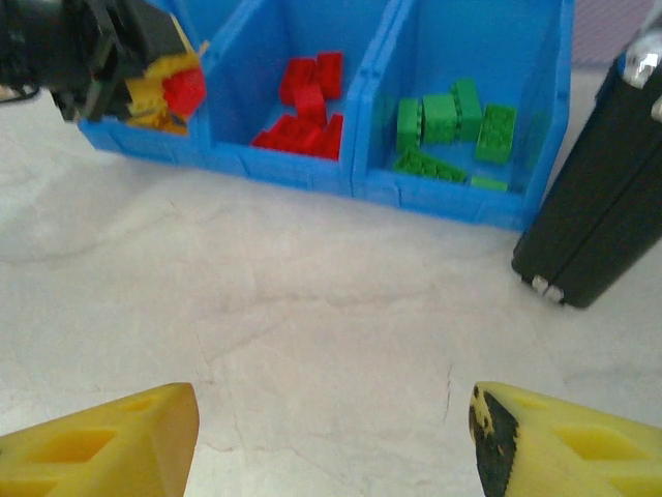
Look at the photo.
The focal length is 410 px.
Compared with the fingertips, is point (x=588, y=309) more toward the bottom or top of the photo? top
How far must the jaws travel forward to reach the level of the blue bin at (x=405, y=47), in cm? 38.0 cm
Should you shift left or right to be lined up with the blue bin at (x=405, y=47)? right
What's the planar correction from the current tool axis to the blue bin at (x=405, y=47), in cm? right 7.6 cm and up 7.6 cm
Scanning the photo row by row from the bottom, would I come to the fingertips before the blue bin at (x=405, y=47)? yes
